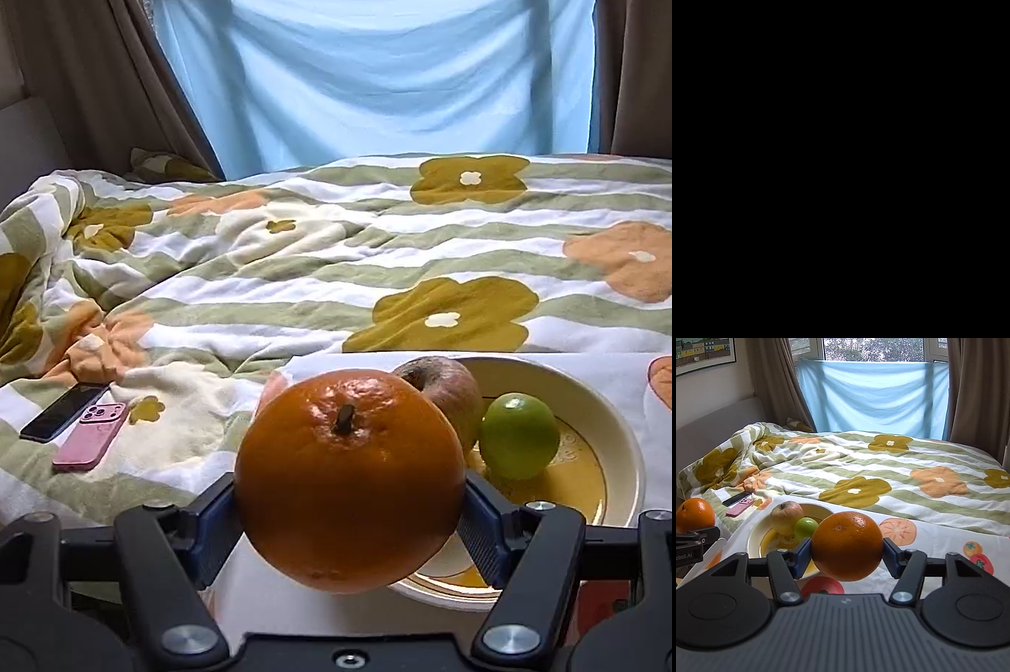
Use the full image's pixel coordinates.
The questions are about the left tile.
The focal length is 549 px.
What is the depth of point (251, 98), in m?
1.550
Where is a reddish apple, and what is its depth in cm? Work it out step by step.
Location: (451, 386)
Opposite edges: (418, 358), (479, 424)
Size in the image = √((479 - 418)² + (424 - 358)²) = 90 px
Physical size ≈ 5.8 cm
Distance = focal length × physical size / size in the image = 549 × 5.8 / 90 = 35.4 cm
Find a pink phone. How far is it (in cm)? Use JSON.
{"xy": [92, 434], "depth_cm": 71.0}
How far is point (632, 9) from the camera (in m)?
1.083
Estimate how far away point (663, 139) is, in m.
1.302
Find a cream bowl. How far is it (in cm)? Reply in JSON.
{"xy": [624, 437], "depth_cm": 31.7}
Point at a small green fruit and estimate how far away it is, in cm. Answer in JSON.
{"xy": [519, 434], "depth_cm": 31.5}
